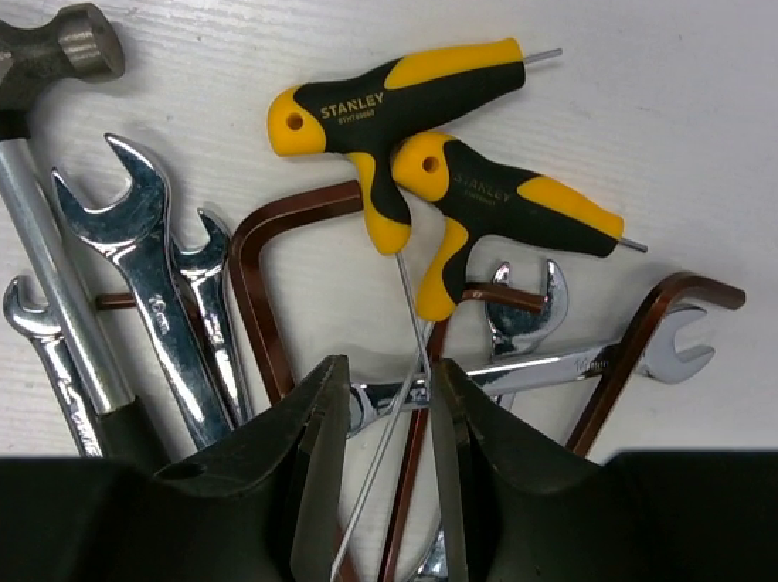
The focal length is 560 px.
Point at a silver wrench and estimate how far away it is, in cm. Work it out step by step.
Location: (34, 322)
Opposite edges: (10, 282), (102, 449)
Span in pixels = sqrt((102 - 10)**2 + (449 - 282)**2) = 191 px
Actual span ~ 6.2 cm
Distance from the camera = focal length * actual span / span in pixels = 560 * 6.2 / 191 = 18.2 cm
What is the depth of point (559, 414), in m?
0.204
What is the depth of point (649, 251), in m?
0.192
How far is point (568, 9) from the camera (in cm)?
16.9
